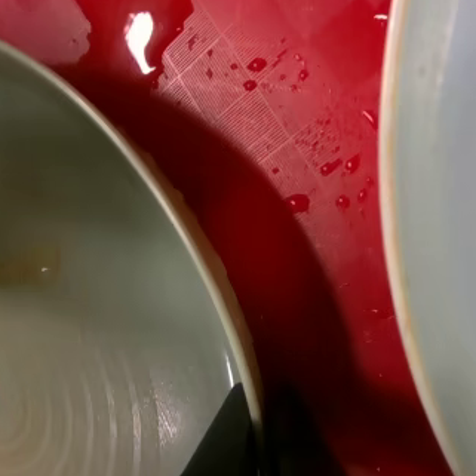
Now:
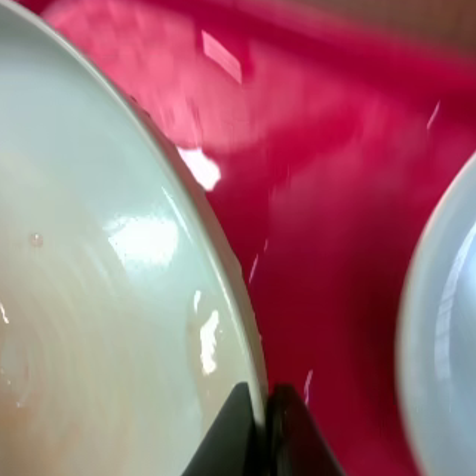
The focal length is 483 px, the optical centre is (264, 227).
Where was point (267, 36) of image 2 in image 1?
out of view
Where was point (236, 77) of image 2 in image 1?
out of view
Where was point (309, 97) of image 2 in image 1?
out of view
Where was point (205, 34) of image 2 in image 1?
out of view
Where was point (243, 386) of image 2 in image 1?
on the gripper
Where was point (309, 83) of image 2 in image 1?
out of view
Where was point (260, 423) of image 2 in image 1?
on the gripper
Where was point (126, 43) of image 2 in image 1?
out of view
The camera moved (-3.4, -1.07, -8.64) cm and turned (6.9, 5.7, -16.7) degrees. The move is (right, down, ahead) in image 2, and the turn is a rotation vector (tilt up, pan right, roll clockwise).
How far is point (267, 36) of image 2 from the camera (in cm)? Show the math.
Same point in image 1: out of view, so can't triangulate
Depth by eye: about 19.6 cm
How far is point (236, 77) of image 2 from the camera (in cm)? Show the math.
Same point in image 1: out of view, so can't triangulate
Depth by eye: about 20.2 cm
